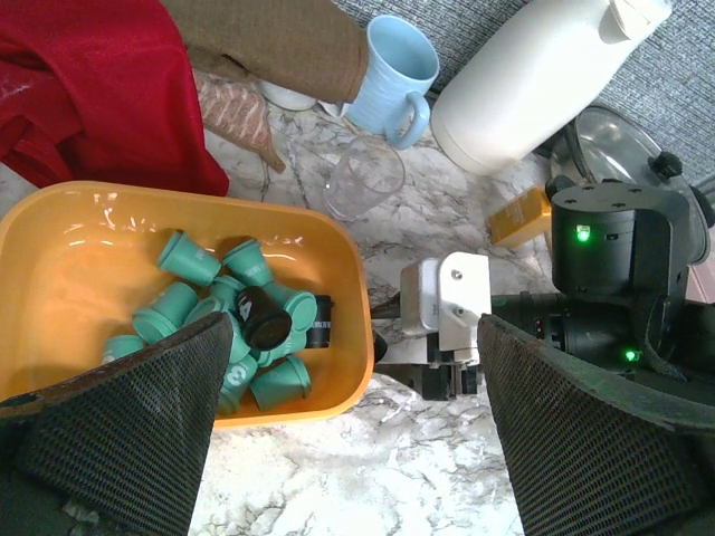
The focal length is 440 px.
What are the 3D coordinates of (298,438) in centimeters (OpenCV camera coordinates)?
(-4.7, 13.6, 35.1)

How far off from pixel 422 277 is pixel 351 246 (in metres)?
0.140

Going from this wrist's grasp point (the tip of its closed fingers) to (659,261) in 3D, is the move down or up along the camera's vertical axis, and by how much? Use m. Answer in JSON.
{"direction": "up", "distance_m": 0.022}

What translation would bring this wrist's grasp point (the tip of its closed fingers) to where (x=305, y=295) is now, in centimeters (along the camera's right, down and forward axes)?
(-3.4, 0.2, 19.0)

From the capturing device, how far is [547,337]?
0.898ft

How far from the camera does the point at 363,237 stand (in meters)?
0.457

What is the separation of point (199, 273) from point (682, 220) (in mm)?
315

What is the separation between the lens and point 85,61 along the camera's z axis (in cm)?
29.1

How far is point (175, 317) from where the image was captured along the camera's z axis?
31.0cm

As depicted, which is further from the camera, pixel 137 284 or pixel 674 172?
pixel 674 172

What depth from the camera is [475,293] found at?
236 mm

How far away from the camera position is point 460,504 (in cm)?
39.5

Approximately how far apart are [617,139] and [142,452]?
31.07 inches

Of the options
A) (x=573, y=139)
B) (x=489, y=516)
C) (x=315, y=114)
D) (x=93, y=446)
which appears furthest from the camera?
(x=573, y=139)

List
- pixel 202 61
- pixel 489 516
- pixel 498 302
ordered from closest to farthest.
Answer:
pixel 498 302 < pixel 202 61 < pixel 489 516

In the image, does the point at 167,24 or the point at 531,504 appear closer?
the point at 531,504

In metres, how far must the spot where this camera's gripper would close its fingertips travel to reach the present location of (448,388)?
0.153

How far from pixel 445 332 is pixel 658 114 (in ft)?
2.295

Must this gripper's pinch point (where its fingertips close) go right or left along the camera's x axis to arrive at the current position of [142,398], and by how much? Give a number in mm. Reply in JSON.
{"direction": "left", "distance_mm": 38}

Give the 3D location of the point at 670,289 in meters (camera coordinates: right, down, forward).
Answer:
(0.171, 0.011, 0.235)

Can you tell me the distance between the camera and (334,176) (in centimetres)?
42.8

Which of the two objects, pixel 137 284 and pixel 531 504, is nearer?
pixel 531 504

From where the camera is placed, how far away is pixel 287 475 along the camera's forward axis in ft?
1.104

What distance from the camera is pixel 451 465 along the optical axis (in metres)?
0.406

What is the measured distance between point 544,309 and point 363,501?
214 mm

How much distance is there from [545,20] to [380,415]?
413mm

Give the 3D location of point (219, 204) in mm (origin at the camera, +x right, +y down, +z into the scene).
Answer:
(-102, -48, 325)
